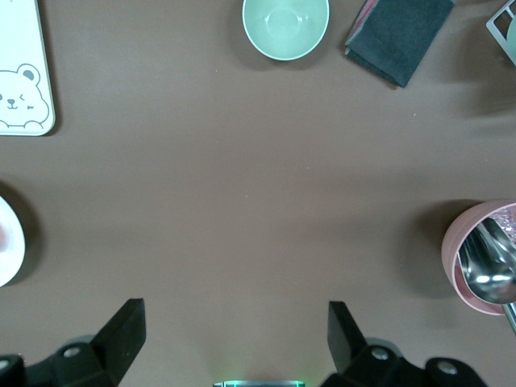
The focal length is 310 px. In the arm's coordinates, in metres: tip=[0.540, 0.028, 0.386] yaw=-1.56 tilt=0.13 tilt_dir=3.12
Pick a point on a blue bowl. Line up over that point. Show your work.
Blue bowl: at (284, 28)
Spot straight below the gripper: (252, 174)
Gap right in the picture ≈ 0.053 m
Gap up in the picture ≈ 0.230 m
Picture right, in the arm's axes = (cos(yaw), sin(yaw)) = (cos(-1.56), sin(-1.56)) = (0.011, -1.000)
Picture up, in the arm's axes = (-sin(yaw), cos(yaw)) = (1.000, 0.011)
Move = gap right × picture right + gap up × picture up = 0.053 × (0.011, -1.000) + 0.230 × (1.000, 0.011) = (0.231, -0.050) m
New position = tip + move = (0.540, 0.028) + (0.231, -0.050) = (0.771, -0.022) m
Length of the move = √(0.231² + (-0.050)²) = 0.236 m
Lined up to begin with (within 0.02 m)? 0.236 ≥ 0.02, so no
